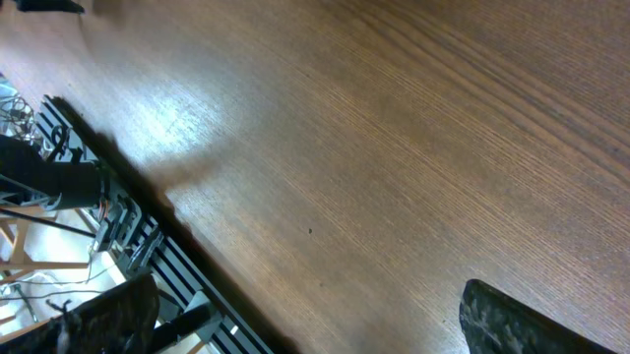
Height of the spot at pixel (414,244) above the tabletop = 0.0 centimeters.
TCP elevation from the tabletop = 22.3 centimeters.
